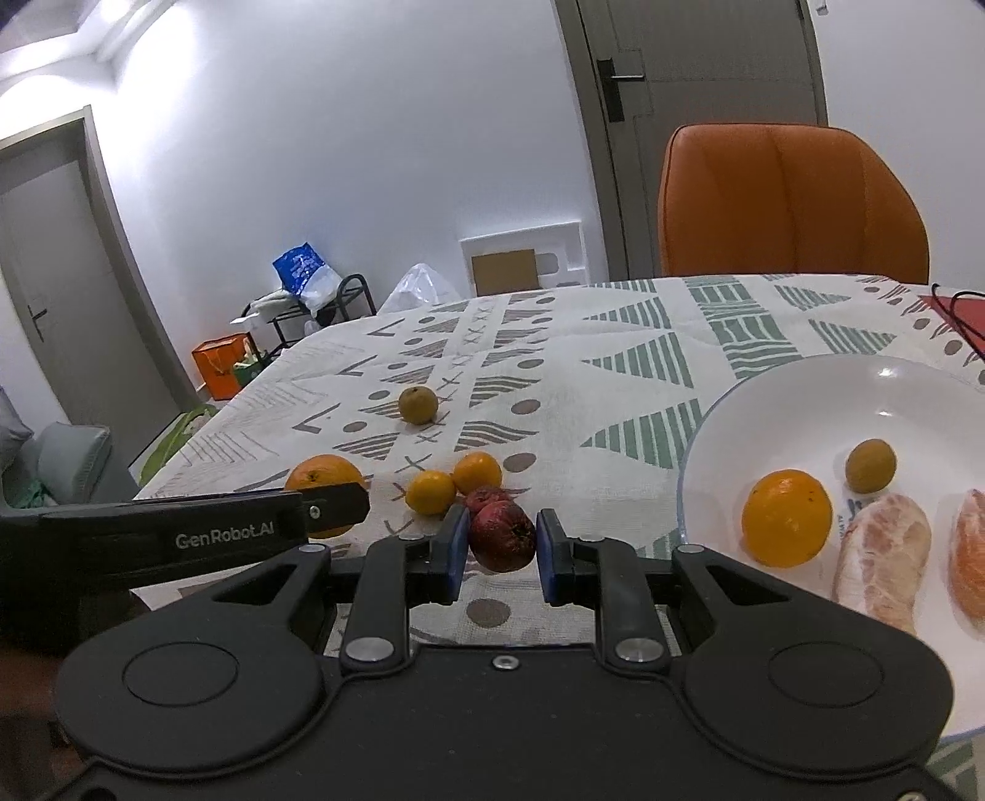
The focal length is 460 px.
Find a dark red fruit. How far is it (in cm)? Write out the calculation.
Pixel: (500, 535)
Edges: (502, 500), (502, 572)
Size in the image = 572 − 500 = 72 px
Real size ≈ 2.0 cm
Distance from the camera = focal length × real size / size in the image = 460 × 2.0 / 72 = 12.8 cm
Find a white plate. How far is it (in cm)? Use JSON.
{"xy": [801, 415], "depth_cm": 19.6}
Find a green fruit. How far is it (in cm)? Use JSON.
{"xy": [870, 468], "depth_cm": 15.6}
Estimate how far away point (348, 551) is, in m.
0.223
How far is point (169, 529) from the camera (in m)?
0.092
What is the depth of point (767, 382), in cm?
20.2
